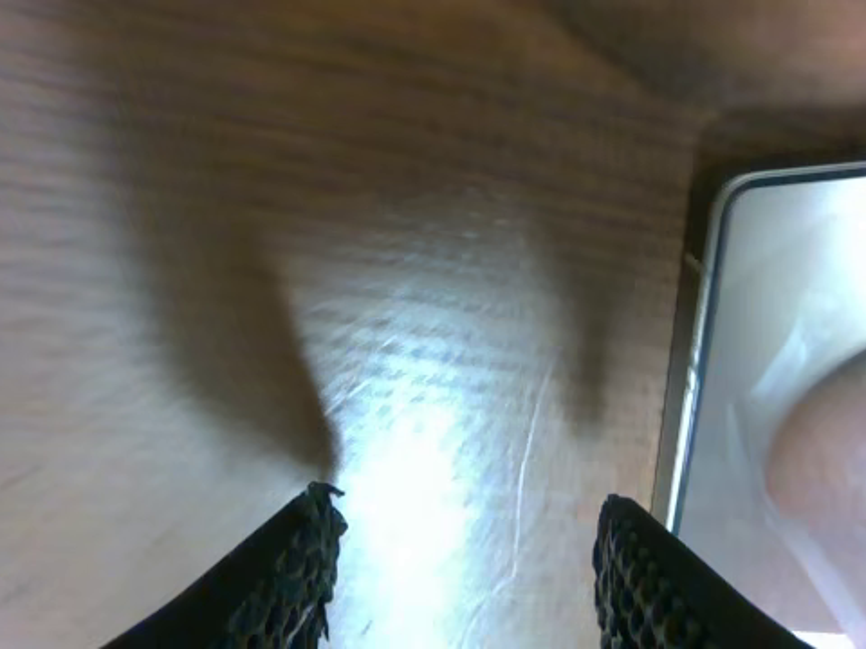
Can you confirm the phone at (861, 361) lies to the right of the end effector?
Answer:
Yes.
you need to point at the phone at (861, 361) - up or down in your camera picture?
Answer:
up
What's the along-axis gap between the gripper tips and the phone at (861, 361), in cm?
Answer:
2
